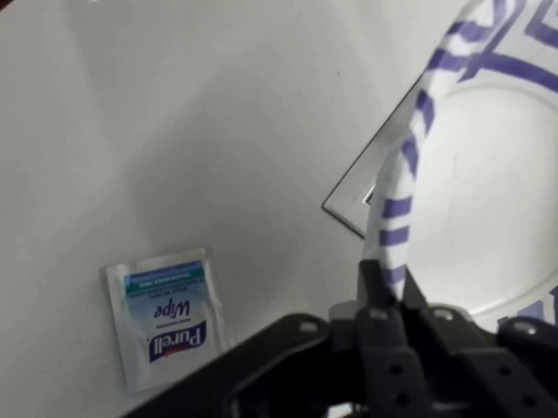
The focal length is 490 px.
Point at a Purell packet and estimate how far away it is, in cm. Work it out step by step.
Location: (169, 315)
Edge pixels: (116, 330), (222, 309)
Apparent size = √((222 - 116)² + (330 - 309)²) = 108 px
Physical size ≈ 5.0 cm
Depth = focal length · physical size / apparent size = 490 · 5.0 / 108 = 22.7 cm
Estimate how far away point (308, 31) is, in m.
0.298
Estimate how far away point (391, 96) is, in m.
0.295
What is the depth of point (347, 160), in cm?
27.9
